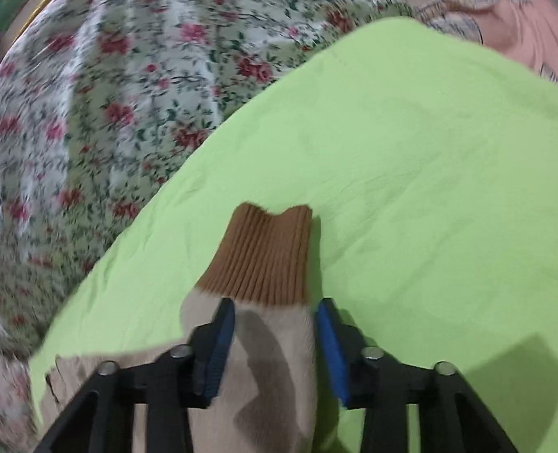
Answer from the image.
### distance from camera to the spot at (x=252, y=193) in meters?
0.244

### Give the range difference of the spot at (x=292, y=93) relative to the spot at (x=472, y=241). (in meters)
0.177

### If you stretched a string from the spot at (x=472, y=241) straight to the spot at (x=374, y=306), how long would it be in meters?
0.071

